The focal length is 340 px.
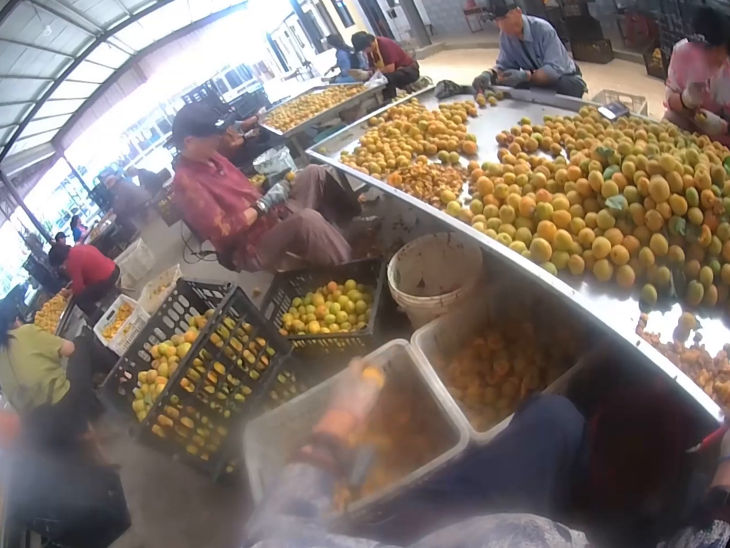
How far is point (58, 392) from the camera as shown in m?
1.00

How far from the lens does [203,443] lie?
724 mm

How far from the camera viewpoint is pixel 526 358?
2.793ft

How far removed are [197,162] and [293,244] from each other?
49.4 centimetres

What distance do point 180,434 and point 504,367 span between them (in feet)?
2.76

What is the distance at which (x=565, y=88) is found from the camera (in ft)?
4.75

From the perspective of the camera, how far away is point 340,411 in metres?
0.45

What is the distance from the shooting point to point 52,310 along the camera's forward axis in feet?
6.77

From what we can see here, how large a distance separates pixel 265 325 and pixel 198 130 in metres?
0.78

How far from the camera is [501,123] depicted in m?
1.40

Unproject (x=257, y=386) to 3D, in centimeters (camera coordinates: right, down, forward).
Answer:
(-30.1, 31.6, 89.8)

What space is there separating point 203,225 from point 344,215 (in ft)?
2.50

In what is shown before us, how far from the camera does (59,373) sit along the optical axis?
1073 mm

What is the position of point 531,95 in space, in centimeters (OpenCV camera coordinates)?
(88.8, -93.9, 147.1)

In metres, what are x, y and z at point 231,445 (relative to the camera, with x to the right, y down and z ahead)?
(-0.360, 0.466, 0.803)

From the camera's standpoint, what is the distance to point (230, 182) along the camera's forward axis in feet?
4.10

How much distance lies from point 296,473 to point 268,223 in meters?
1.15
